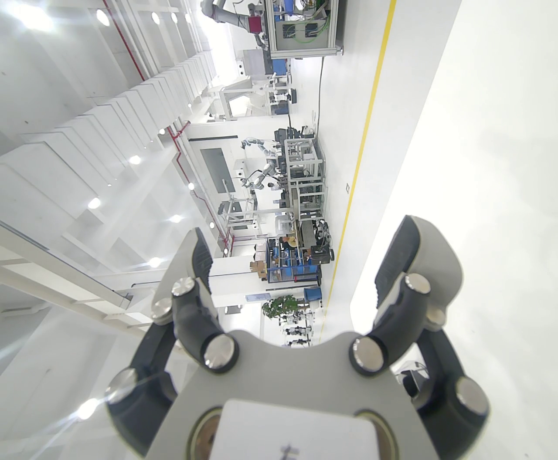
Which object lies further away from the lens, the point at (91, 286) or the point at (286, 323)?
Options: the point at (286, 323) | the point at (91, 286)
the point at (286, 323)
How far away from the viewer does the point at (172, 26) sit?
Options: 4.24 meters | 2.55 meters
4.24 meters
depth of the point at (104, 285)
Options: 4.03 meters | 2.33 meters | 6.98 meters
4.03 meters
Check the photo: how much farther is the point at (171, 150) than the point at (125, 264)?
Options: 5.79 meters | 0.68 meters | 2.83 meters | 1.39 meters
0.68 meters
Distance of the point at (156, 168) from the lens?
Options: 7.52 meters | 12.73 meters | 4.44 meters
4.44 meters
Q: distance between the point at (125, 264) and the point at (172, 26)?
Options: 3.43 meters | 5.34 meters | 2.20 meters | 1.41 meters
5.34 meters
